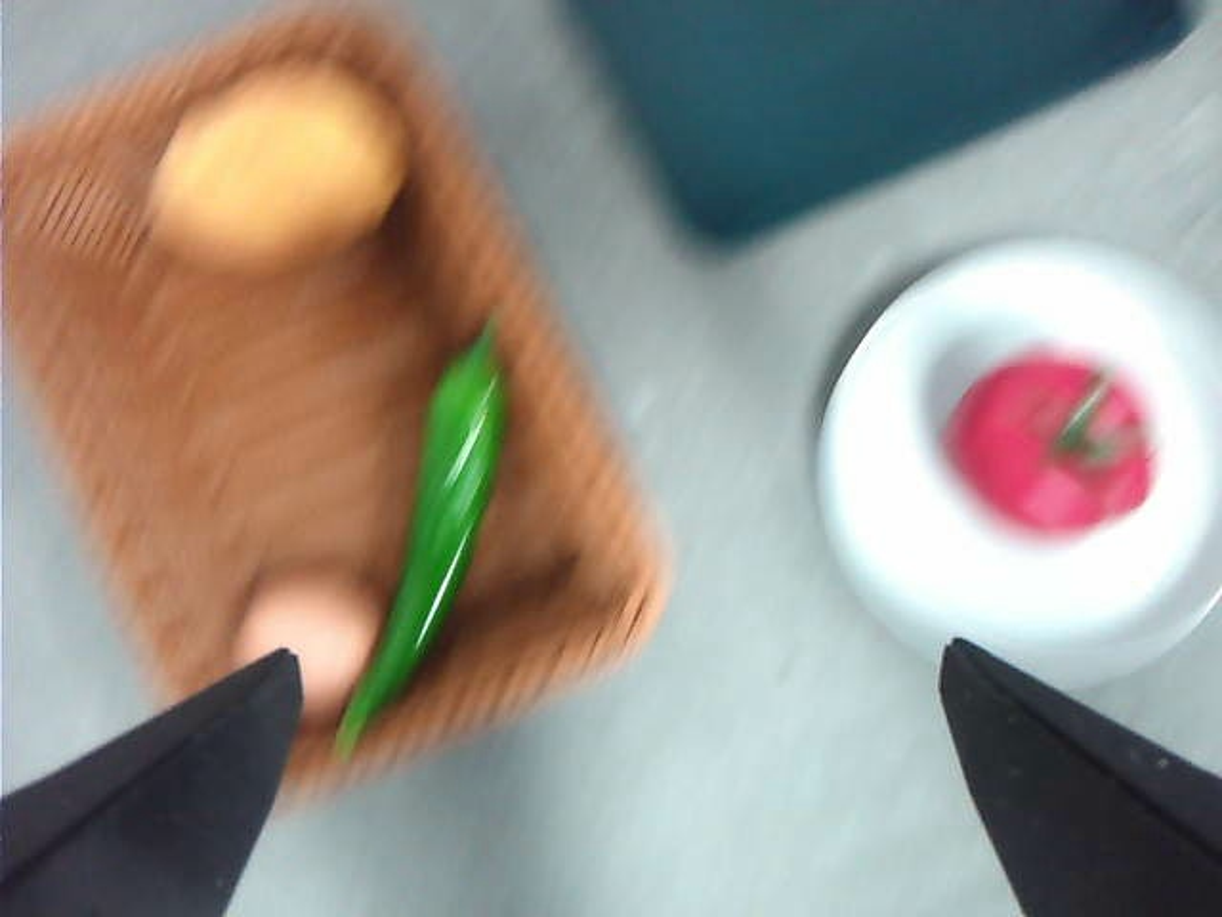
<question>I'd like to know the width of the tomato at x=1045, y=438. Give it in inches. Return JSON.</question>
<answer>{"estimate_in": 2.9}</answer>
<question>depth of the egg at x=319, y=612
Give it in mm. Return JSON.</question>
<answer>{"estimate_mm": 351}</answer>
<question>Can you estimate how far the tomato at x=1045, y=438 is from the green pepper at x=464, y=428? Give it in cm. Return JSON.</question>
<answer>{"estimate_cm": 22.9}</answer>
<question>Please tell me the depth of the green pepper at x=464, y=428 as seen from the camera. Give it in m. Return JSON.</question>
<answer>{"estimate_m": 0.355}</answer>
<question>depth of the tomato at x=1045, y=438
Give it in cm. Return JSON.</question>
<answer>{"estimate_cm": 33.8}</answer>
